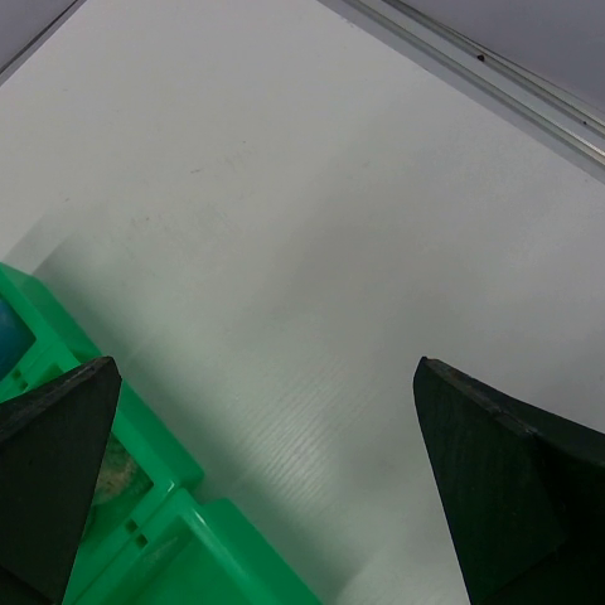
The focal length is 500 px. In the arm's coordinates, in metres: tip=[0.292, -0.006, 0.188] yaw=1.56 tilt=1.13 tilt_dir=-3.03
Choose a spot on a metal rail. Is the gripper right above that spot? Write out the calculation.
Metal rail: pixel (570, 109)
Going straight down, the gripper lands at: (340, 405)
Offset right in the image ≈ 0.181 m
Offset up in the image ≈ 0.219 m
Image right, in the arm's axes = (cos(yaw), sin(yaw)) = (cos(1.56), sin(1.56)) = (0.011, 1.000)
Image up, in the arm's axes = (-sin(yaw), cos(yaw)) = (-1.000, 0.011)
Move = offset right * image right + offset up * image up = 0.181 * (0.011, 1.000) + 0.219 * (-1.000, 0.011) = (-0.217, 0.183) m
Target = tip + move = (0.292, -0.006) + (-0.217, 0.183) = (0.075, 0.177) m
Distance to move = sqrt((-0.217)^2 + 0.183^2) = 0.284 m
Lined up (within 0.02 m)? 0.284 >= 0.02, so no
